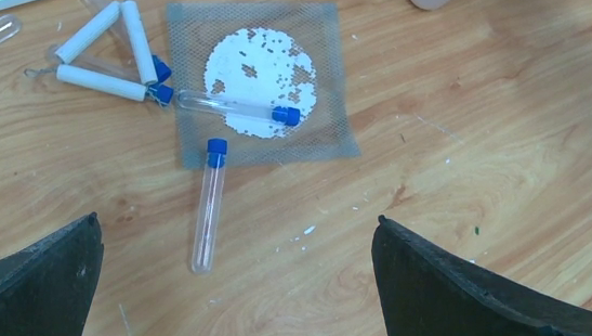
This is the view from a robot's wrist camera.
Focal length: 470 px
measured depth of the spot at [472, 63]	40.8 cm
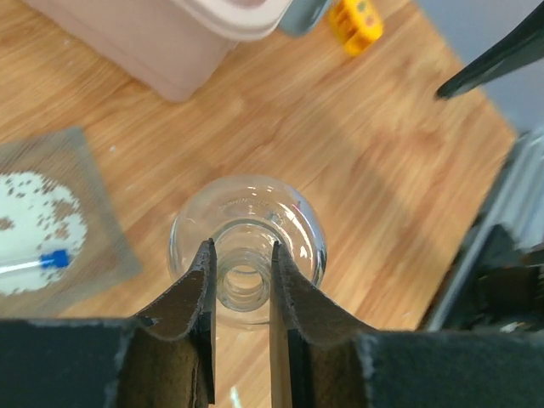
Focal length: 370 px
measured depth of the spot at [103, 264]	26.5 cm
